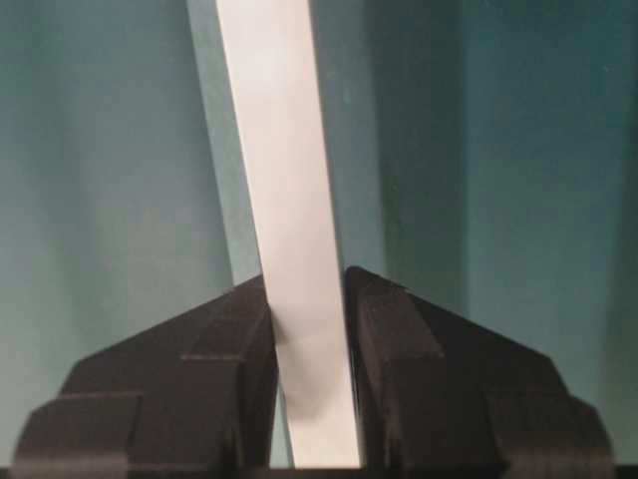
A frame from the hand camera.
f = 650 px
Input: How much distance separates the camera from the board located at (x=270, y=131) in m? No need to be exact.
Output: 0.12
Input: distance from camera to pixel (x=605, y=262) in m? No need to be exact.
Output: 0.26
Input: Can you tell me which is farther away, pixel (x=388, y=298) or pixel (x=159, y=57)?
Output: pixel (x=159, y=57)
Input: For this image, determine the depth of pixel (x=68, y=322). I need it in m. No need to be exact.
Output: 0.27
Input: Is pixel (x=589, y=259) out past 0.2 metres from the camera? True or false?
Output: True
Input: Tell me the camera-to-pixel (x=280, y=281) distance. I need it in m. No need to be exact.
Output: 0.13
